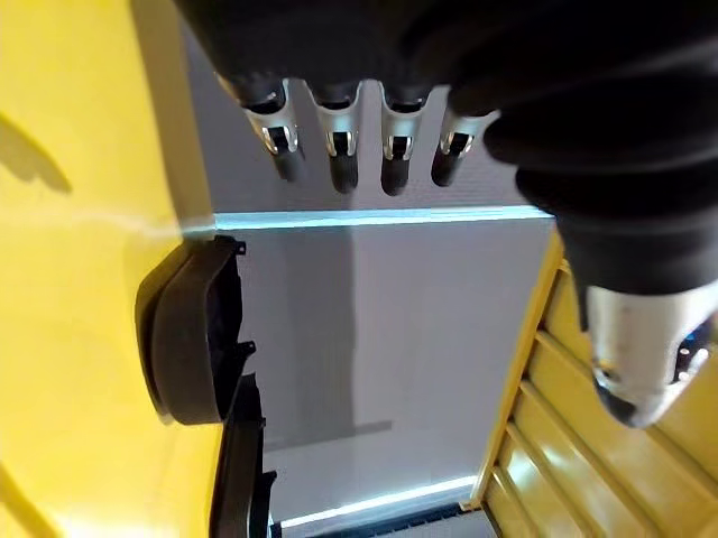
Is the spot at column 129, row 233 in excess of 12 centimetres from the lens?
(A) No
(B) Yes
B
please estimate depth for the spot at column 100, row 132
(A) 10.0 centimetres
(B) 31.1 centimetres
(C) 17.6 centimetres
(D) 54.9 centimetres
C
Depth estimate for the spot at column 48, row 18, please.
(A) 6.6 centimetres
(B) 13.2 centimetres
B
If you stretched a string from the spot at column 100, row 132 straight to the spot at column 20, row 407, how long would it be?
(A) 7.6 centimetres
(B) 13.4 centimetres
B
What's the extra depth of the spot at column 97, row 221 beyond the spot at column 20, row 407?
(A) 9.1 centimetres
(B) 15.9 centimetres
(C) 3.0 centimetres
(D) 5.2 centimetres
D
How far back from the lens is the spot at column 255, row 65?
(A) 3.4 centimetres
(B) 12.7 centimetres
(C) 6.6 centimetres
C
